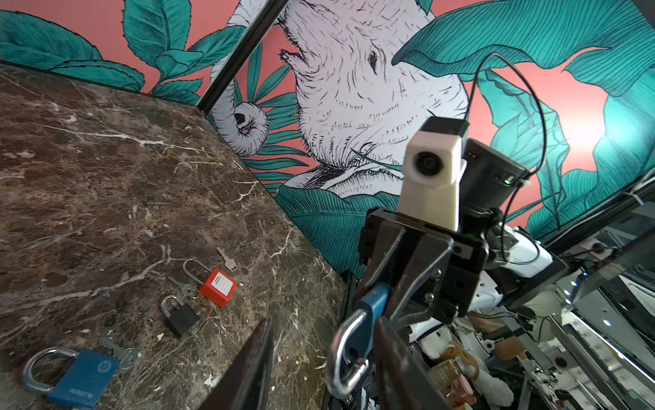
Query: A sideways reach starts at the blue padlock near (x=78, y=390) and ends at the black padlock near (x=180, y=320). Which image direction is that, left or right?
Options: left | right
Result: right
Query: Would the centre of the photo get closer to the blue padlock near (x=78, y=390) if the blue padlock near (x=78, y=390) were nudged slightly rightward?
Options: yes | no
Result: yes
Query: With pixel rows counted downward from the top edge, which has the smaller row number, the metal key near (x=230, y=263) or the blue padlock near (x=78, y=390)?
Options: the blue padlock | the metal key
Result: the metal key
